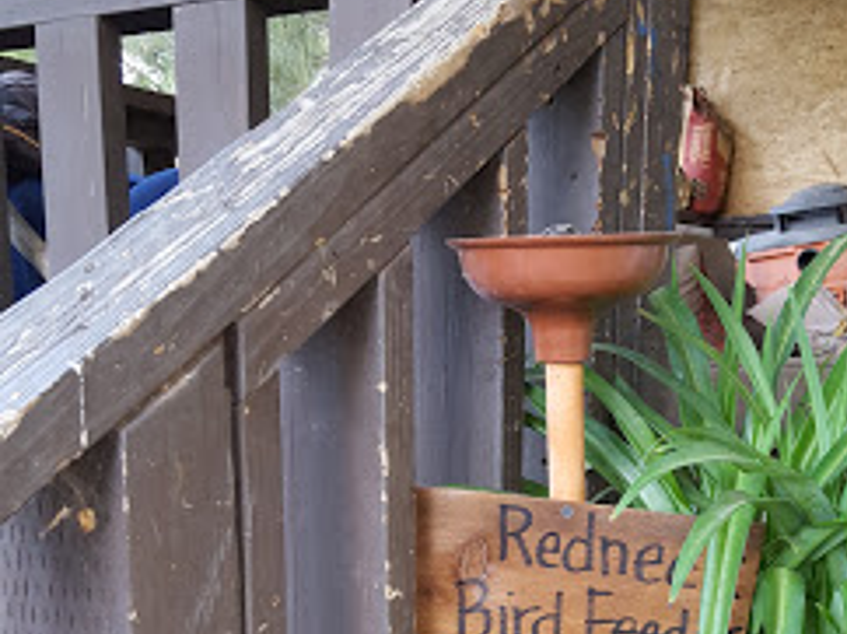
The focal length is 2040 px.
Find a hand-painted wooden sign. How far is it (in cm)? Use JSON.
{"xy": [558, 579], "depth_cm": 122.2}
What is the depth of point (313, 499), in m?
1.185
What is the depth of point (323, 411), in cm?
117.3
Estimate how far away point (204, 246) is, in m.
1.026
